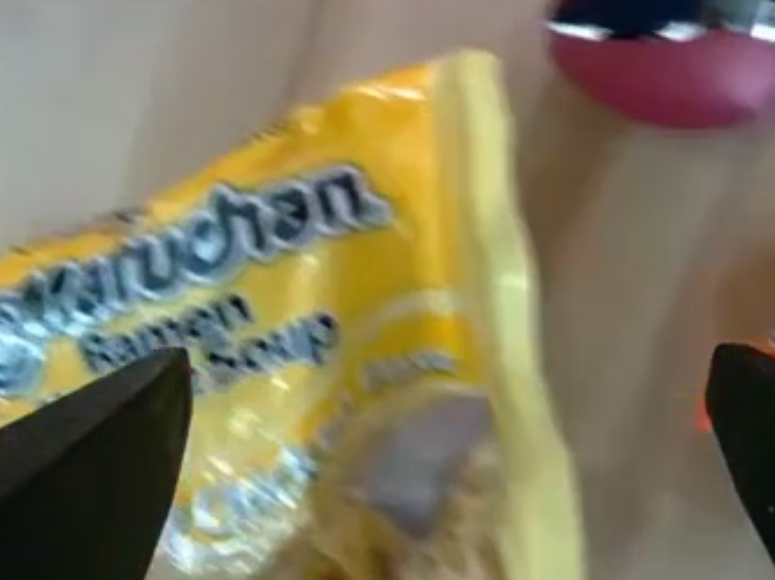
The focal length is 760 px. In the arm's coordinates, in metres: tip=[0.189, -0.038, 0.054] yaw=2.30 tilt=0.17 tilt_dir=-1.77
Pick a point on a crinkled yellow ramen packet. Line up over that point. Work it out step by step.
Crinkled yellow ramen packet: at (338, 343)
Spot straight below the gripper: (456, 307)
Error right in the image ≈ -0.024 m
Error up in the image ≈ -0.008 m
Image right, in the arm's axes = (cos(yaw), sin(yaw)) = (cos(2.30), sin(2.30)) = (-0.666, 0.746)
Image up, in the arm's axes = (-sin(yaw), cos(yaw)) = (-0.746, -0.666)
Move = error right × image right + error up × image up = -0.024 × (-0.666, 0.746) + (-0.008) × (-0.746, -0.666) = (0.022, -0.013) m
Target = tip + move = (0.189, -0.038) + (0.022, -0.013) = (0.211, -0.051) m
Length of the move = √(0.022² + (-0.013)²) = 0.026 m
Already lined up (within 0.02 m)? 0.026 ≥ 0.02, so no
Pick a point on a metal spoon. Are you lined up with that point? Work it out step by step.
Metal spoon: at (699, 31)
Spot straight below the gripper: (456, 307)
Error right in the image ≈ 0.043 m
Error up in the image ≈ 0.050 m
Image right, in the arm's axes = (cos(yaw), sin(yaw)) = (cos(2.30), sin(2.30)) = (-0.666, 0.746)
Image up, in the arm's axes = (-sin(yaw), cos(yaw)) = (-0.746, -0.666)
Move = error right × image right + error up × image up = 0.043 × (-0.666, 0.746) + 0.050 × (-0.746, -0.666) = (-0.066, -0.001) m
Target = tip + move = (0.189, -0.038) + (-0.066, -0.001) = (0.123, -0.039) m
Length of the move = √((-0.066)² + (-0.001)²) = 0.066 m
Lined up (within 0.02 m)? 0.066 ≥ 0.02, so no
